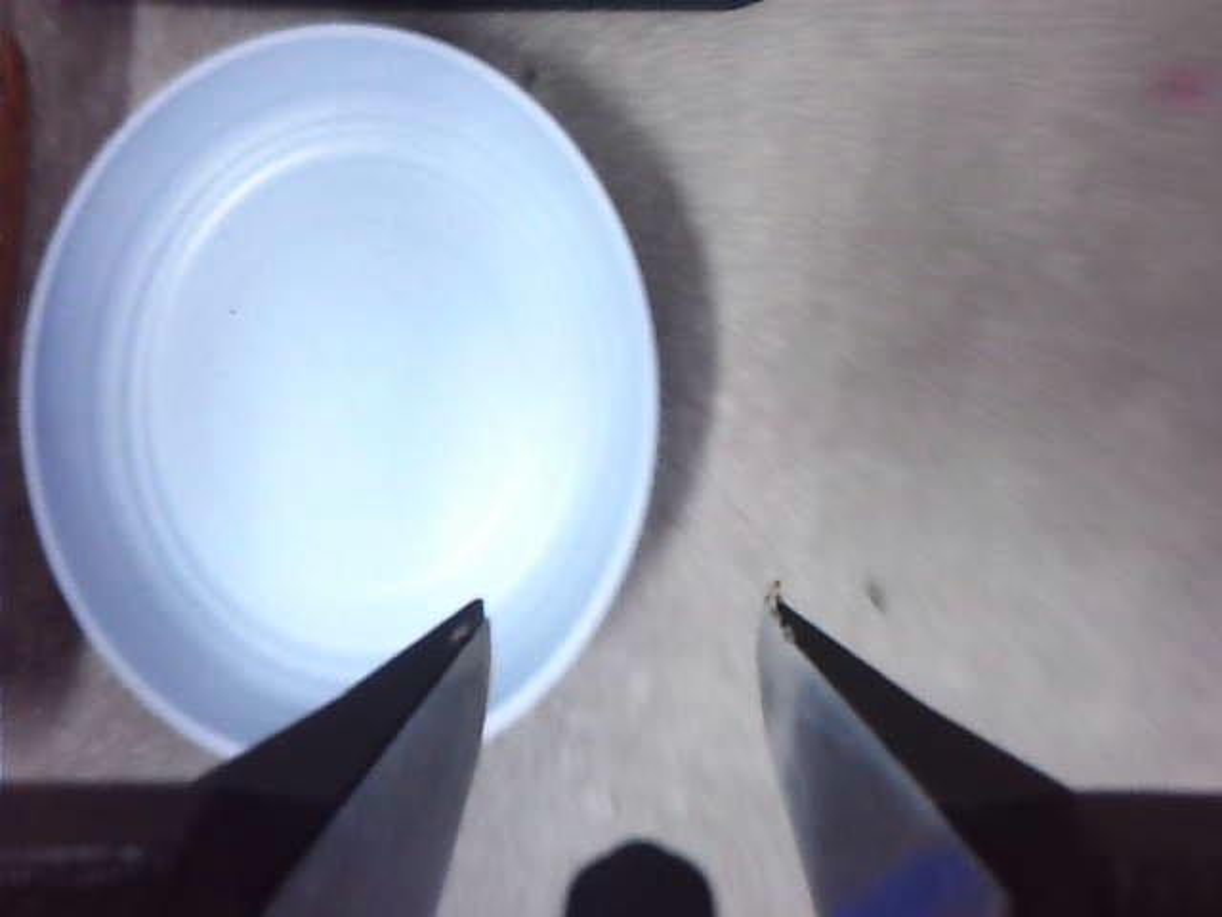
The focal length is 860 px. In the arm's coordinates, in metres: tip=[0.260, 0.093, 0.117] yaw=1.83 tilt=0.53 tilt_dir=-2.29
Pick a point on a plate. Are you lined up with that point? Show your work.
Plate: at (340, 362)
Spot straight below the gripper: (753, 594)
Offset right in the image ≈ -0.125 m
Offset up in the image ≈ 0.066 m
Image right, in the arm's axes = (cos(yaw), sin(yaw)) = (cos(1.83), sin(1.83)) = (-0.256, 0.967)
Image up, in the arm's axes = (-sin(yaw), cos(yaw)) = (-0.967, -0.256)
Move = offset right × image right + offset up × image up = -0.125 × (-0.256, 0.967) + 0.066 × (-0.967, -0.256) = (-0.032, -0.138) m
Target = tip + move = (0.260, 0.093) + (-0.032, -0.138) = (0.228, -0.045) m
Distance to move = √((-0.032)² + (-0.138)²) = 0.142 m
Lined up (within 0.02 m)? 0.142 ≥ 0.02, so no
